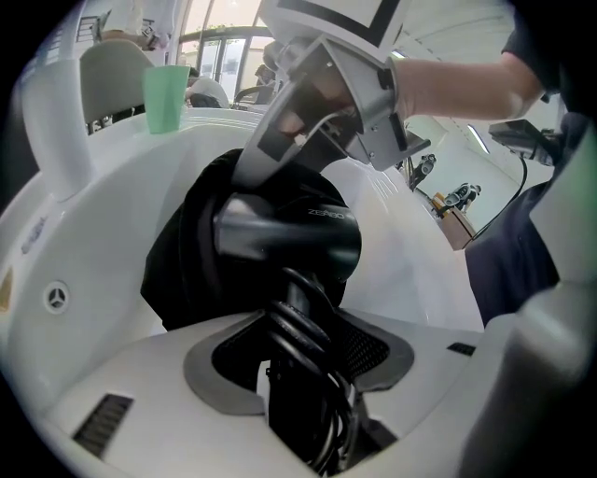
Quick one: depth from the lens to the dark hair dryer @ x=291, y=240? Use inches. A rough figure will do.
Approx. 4 in
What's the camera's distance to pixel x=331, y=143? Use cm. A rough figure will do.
Approx. 11 cm
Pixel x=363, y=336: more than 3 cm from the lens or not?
Yes
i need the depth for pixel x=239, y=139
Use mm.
Approx. 188 mm
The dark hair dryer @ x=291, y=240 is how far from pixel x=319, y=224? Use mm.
Approx. 25 mm
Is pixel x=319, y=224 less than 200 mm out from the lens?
Yes
